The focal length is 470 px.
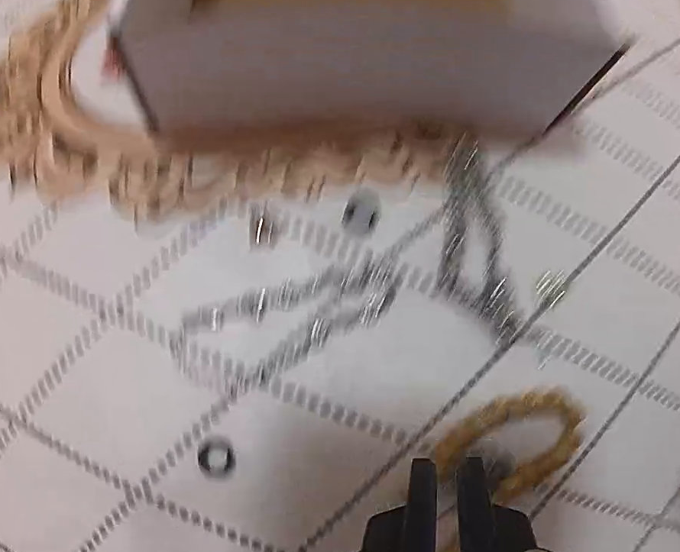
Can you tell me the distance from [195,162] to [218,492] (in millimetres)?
128

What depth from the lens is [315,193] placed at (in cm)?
18.4

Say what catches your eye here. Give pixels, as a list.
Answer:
- beaded bracelet [513, 441]

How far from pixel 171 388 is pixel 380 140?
12.8cm

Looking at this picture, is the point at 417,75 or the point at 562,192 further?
the point at 562,192

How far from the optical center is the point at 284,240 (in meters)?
0.178

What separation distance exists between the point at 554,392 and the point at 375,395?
0.237ft

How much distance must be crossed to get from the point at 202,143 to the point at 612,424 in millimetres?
208

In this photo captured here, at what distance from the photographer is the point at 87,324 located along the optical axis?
0.541 feet

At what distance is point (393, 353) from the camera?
0.553ft

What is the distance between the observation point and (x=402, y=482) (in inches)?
6.12

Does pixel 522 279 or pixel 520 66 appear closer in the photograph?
pixel 520 66

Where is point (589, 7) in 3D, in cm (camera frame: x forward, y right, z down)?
(15.3, 9.5, -11.9)

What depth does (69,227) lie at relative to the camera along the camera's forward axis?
0.575 feet

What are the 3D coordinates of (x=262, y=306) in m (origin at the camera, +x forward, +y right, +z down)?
(0.170, -0.029, 0.011)

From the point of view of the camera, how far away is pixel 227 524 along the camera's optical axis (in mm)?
148

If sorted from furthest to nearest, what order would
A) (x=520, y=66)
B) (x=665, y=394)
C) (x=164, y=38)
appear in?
1. (x=665, y=394)
2. (x=520, y=66)
3. (x=164, y=38)

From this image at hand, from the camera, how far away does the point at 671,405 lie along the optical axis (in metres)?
0.169
